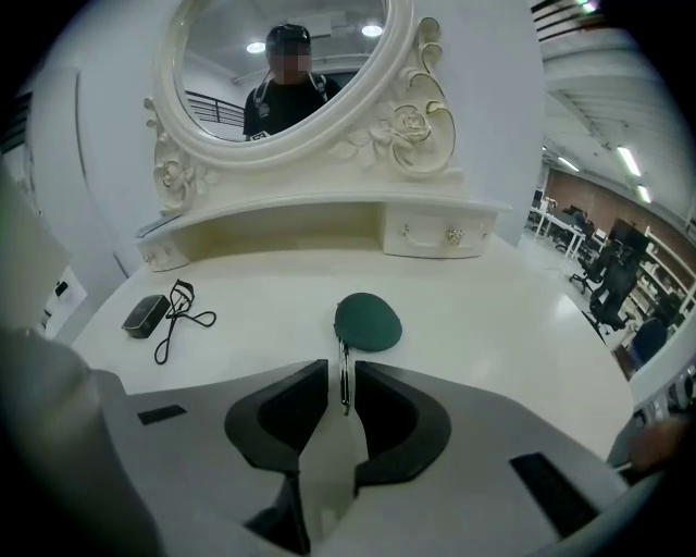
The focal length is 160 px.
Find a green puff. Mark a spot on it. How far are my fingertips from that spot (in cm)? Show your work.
Where the fingertips would meet: at (335, 356), depth ≈ 10.7 cm
Green puff: at (369, 320), depth ≈ 12.5 cm
Forward = object depth - fingertip depth = 12.5 - 10.7 = 1.8 cm
Right of the fingertips ≈ 2.5 cm
Down from the fingertips ≈ -2.1 cm
Straight-line distance = sqrt(forward^2 + right^2 + down^2) = sqrt(1.8^2 + 2.5^2 + (-2.1)^2) = 3.7 cm
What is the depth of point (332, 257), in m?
0.241
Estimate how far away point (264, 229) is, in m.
0.324
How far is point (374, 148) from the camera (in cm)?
23.3
